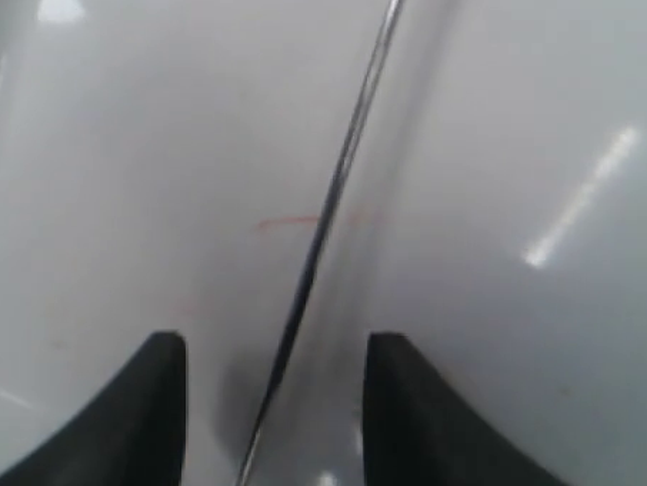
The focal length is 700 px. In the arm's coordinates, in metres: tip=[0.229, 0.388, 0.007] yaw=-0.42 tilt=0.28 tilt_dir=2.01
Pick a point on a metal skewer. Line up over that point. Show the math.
Metal skewer: pixel (394, 7)
Spot straight below the gripper: (288, 360)
Error right in the picture ≈ 0.016 m
Error up in the picture ≈ 0.063 m
Picture right, in the arm's axes = (cos(yaw), sin(yaw)) = (cos(-0.42), sin(-0.42)) = (0.913, -0.408)
Picture up, in the arm's axes = (-sin(yaw), cos(yaw)) = (0.408, 0.913)
Move = error right · picture right + error up · picture up = 0.016 · (0.913, -0.408) + 0.063 · (0.408, 0.913) = (0.040, 0.051) m
New position = tip + move = (0.229, 0.388) + (0.040, 0.051) = (0.269, 0.439) m
Length of the move = √(0.040² + 0.051²) = 0.065 m
Lined up to begin with (within 0.02 m)? 0.065 ≥ 0.02, so no
